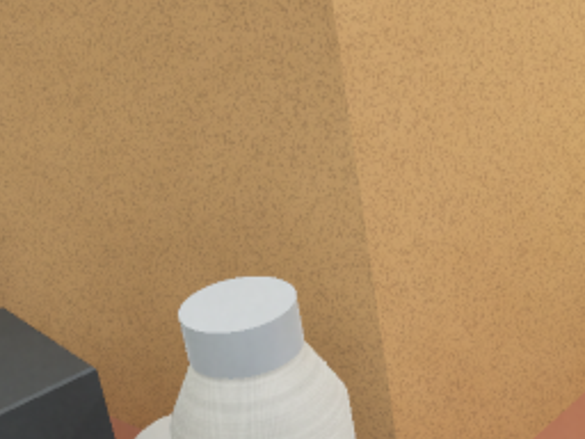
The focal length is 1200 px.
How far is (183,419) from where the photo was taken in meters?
0.304

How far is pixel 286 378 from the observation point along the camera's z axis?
297 millimetres

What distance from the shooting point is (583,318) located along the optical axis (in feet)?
1.364

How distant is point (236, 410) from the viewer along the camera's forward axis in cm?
29.4

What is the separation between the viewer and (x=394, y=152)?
32.5 cm

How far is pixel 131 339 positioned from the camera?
0.431 meters
